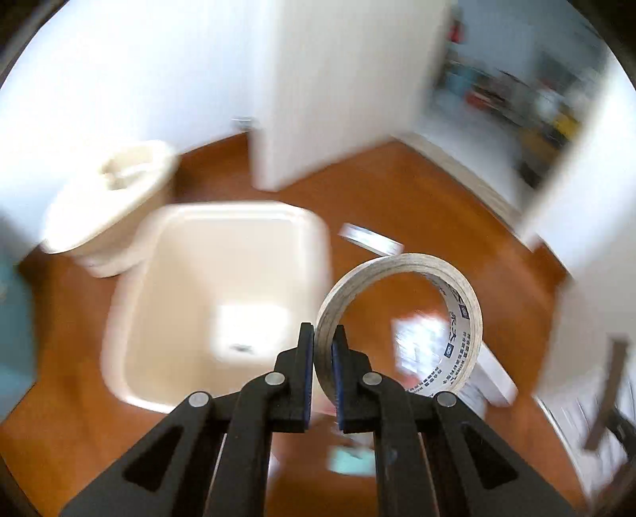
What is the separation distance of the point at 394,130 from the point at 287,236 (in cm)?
101.9

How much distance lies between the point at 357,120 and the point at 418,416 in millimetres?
913

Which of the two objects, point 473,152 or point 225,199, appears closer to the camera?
point 225,199

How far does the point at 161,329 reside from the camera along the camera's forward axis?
0.27 meters

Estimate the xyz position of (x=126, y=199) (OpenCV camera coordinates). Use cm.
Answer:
(-37.4, -13.6, 36.4)

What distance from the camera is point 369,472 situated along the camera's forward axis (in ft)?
1.09

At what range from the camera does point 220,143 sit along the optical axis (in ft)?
2.42

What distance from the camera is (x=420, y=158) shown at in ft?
3.34

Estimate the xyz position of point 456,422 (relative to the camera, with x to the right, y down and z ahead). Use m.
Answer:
(0.040, 0.043, 0.051)

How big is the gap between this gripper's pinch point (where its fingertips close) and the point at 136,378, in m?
0.20

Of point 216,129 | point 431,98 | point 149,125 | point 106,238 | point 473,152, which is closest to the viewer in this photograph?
point 106,238

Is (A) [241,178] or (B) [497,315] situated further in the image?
(A) [241,178]

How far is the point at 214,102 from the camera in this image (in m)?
0.60

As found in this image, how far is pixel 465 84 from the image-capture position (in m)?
2.80

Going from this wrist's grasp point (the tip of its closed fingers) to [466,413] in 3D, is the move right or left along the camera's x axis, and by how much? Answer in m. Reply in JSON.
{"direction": "right", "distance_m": 0.045}

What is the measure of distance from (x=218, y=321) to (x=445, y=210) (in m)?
0.81

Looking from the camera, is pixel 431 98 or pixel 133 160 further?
pixel 431 98

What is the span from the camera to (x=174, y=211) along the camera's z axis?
278 mm

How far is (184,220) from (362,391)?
305 millimetres

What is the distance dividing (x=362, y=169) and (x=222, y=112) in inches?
21.56

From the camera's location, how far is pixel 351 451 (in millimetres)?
352

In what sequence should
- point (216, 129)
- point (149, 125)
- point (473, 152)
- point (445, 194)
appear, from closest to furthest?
point (149, 125) < point (216, 129) < point (445, 194) < point (473, 152)

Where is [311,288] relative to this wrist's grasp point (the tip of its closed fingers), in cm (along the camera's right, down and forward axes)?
(-0.5, -1.5, 11.6)

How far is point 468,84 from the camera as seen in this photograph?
108.60 inches

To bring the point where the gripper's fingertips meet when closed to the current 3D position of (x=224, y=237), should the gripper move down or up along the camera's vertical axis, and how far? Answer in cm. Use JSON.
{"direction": "up", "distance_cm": 7.9}

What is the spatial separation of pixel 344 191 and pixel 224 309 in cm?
53.0

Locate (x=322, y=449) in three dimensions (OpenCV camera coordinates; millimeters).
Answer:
(11, 326, 359)
